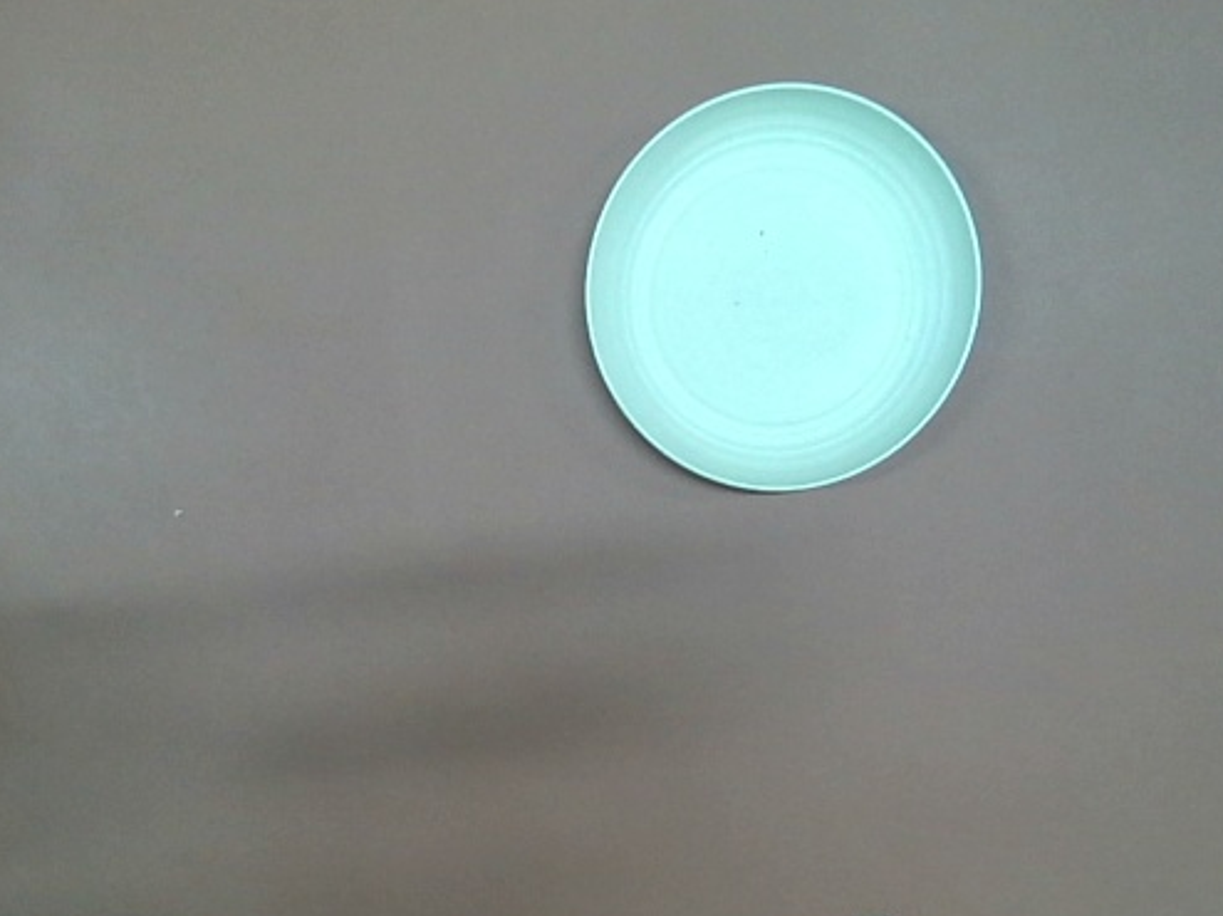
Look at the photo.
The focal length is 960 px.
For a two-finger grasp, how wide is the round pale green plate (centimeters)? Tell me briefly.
To fit around the round pale green plate, the fingers should spread 22.4 centimeters.

